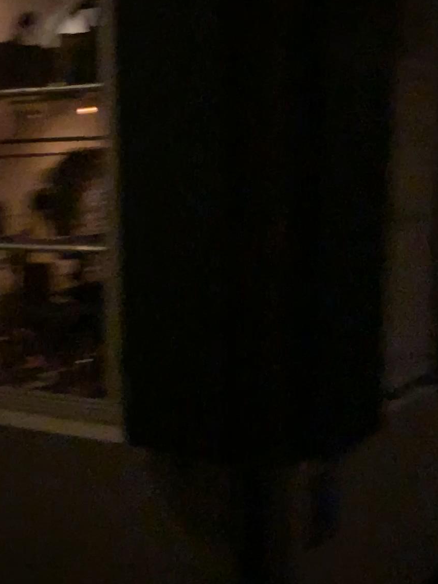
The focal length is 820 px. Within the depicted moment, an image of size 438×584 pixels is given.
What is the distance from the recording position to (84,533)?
2.48m

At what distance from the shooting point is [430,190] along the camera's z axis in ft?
10.3

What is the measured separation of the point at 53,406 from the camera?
260cm

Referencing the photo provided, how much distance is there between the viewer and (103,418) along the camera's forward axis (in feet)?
8.15

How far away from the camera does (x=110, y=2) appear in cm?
218

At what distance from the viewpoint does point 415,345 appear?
3.05m

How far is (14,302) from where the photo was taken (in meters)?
2.86

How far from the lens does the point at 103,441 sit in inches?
94.9
